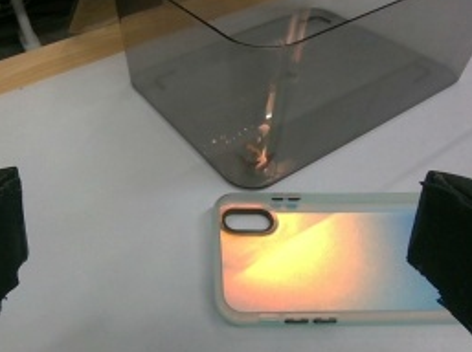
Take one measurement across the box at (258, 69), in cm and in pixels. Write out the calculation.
Real span ≈ 25.2 cm
Edges: (129, 69), (463, 69)
Apparent span = 463 − 129 = 334 px
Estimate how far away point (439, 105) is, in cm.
29.4
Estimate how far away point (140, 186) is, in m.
0.255
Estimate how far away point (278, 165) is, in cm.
23.8
